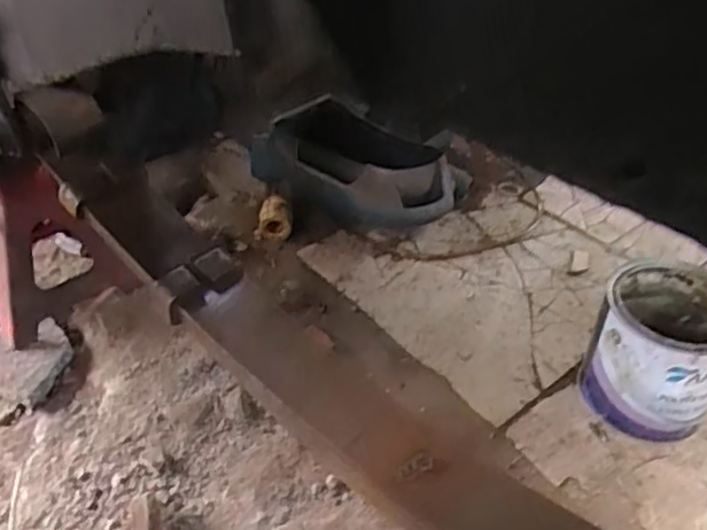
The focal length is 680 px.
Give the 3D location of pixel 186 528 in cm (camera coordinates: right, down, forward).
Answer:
(-16.6, 26.3, 68.4)

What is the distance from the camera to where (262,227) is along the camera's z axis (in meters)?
0.96

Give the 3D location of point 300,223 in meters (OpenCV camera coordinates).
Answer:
(-0.079, -0.063, 1.019)

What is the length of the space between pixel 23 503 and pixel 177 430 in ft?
0.54

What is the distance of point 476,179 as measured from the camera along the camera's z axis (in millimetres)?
1106

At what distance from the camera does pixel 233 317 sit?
56.1 centimetres

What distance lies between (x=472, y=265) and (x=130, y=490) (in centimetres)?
51.6

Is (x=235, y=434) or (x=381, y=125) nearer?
(x=235, y=434)

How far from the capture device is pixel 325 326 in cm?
87.4

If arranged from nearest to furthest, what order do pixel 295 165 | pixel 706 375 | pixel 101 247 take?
pixel 706 375
pixel 101 247
pixel 295 165

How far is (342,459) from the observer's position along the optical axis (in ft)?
1.60

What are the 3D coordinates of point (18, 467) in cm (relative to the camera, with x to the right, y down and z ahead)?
(-35.8, 21.7, 74.3)

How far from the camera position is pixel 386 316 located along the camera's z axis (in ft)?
2.87

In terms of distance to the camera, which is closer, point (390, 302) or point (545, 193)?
point (390, 302)

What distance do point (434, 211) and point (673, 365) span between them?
1.348 feet

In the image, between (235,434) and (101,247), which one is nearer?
(235,434)

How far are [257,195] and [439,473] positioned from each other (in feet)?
2.11

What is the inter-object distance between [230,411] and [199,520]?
0.13 meters

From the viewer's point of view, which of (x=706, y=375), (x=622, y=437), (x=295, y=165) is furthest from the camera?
(x=295, y=165)

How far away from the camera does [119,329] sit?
85.1cm

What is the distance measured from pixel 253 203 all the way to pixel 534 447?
534 mm

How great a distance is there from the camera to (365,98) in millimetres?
1021

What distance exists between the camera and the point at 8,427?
2.545ft
